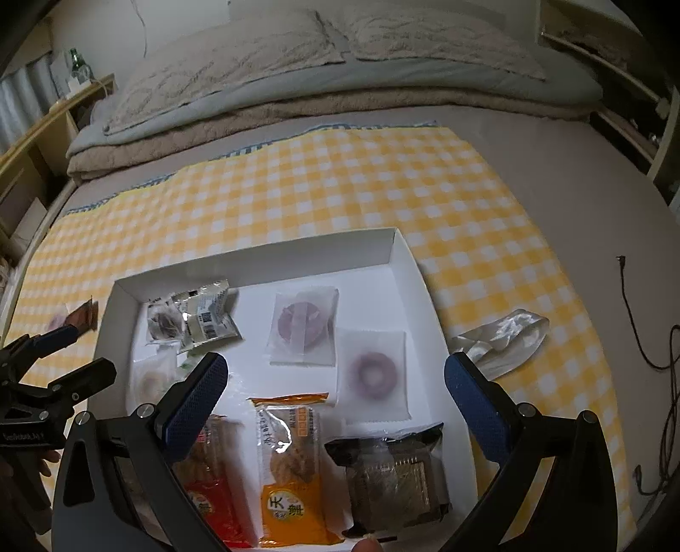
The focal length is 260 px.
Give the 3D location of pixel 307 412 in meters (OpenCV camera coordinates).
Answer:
(-0.018, 0.094, 0.167)

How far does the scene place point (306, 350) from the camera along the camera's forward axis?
220 mm

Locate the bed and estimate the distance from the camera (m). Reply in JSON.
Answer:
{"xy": [531, 140], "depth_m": 0.434}

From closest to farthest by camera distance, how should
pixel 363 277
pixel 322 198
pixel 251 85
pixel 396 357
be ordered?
pixel 396 357
pixel 363 277
pixel 322 198
pixel 251 85

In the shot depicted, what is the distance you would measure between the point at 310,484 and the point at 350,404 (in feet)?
0.241

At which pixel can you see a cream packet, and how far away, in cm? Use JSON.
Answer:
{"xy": [208, 316], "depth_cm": 22.0}

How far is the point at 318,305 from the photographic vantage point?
0.244 m

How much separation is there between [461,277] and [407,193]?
0.138m

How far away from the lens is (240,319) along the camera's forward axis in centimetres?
24.1

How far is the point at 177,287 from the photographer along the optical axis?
24.9 centimetres

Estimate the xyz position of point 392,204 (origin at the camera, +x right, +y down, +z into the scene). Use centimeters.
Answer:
(7.4, -9.3, 31.3)

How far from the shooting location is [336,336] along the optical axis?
8.89 inches

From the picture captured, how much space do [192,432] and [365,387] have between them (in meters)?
0.151

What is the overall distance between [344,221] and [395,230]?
0.286 ft

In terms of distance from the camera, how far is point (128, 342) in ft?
0.743

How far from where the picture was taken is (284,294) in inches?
9.96

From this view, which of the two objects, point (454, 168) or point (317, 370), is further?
point (454, 168)

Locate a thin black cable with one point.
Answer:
(629, 314)

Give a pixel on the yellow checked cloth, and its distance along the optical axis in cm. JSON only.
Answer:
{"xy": [340, 187], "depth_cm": 33.5}

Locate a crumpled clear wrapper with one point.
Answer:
(502,340)

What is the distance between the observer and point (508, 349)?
0.616ft
